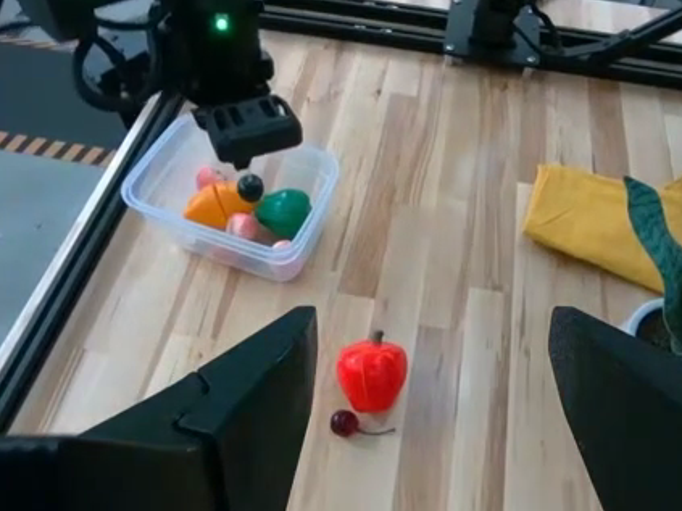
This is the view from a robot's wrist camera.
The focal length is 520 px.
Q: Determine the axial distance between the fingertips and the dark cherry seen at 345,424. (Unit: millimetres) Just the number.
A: 255
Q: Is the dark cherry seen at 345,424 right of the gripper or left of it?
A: left
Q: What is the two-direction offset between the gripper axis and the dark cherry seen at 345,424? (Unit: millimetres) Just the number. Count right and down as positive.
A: (-53, 231)
